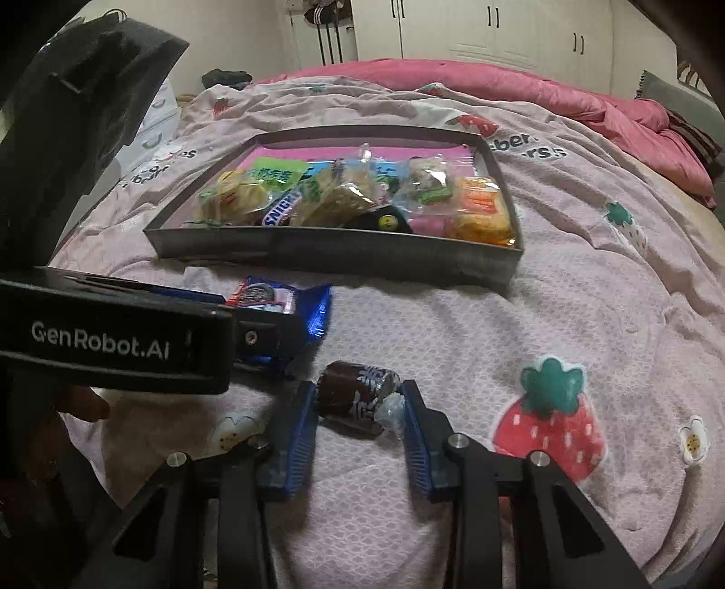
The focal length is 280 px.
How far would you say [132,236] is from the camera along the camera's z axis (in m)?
0.234

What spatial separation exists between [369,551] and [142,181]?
582 millimetres

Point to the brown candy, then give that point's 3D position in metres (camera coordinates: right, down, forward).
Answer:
[356,392], at (-0.001, 0.029, 0.104)

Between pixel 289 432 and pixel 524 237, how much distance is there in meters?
0.200

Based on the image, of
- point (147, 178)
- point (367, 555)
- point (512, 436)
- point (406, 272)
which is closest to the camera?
point (367, 555)

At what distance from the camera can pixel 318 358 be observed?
140mm

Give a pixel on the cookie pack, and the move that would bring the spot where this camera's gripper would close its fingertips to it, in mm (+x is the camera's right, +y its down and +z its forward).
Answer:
(283, 301), offset (-40, -45, 9)

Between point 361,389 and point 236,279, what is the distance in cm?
13.0

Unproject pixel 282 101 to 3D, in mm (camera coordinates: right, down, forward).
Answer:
(-172, -486, 472)

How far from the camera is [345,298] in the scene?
0.530 ft

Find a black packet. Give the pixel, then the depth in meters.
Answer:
(385, 222), 0.165 meters

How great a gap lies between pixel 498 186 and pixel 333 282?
14.5 centimetres

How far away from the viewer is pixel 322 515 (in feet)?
0.300

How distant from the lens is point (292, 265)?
0.595 feet

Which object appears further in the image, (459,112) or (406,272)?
(459,112)

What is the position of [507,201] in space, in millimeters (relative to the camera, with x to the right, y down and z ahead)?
(105, -82, 165)

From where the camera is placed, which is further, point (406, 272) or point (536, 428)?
point (406, 272)

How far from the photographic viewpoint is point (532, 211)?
206 mm

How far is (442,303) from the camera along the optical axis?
0.489ft

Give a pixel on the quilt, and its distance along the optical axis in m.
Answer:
(566, 317), 0.122 m

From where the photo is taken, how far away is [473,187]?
17.7 cm
